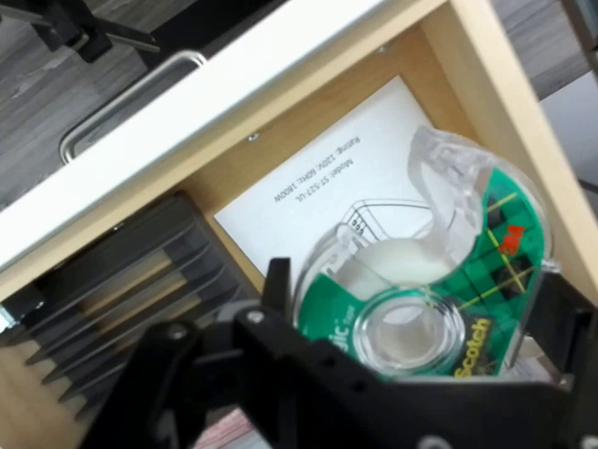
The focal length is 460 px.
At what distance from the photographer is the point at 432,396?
9.0 centimetres

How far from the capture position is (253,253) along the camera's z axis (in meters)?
0.302

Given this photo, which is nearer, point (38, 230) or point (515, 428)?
point (515, 428)

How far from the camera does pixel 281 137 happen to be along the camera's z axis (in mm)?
282

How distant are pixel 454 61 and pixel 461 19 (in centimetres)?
4.7

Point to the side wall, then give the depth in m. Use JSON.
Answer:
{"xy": [531, 125], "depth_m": 0.195}

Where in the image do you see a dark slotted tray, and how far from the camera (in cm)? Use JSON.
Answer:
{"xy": [146, 299], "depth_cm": 31.2}

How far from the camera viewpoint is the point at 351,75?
0.270 m

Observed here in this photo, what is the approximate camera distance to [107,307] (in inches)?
12.25

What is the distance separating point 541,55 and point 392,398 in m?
0.960

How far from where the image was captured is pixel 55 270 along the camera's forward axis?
11.70 inches

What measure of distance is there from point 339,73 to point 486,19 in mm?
64

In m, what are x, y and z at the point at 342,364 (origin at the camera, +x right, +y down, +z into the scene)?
(0.009, 0.028, 0.091)

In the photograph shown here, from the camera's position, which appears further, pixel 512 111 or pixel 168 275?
pixel 168 275

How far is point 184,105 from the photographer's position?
18.3cm

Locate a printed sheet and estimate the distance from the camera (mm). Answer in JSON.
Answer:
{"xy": [313, 187], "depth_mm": 288}

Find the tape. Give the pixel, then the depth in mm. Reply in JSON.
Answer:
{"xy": [469, 287], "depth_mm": 150}

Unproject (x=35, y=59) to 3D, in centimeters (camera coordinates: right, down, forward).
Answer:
(-52.2, -32.7, 93.0)

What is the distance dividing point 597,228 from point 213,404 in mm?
185

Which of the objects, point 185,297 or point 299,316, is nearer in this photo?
point 299,316

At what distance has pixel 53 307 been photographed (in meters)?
0.300
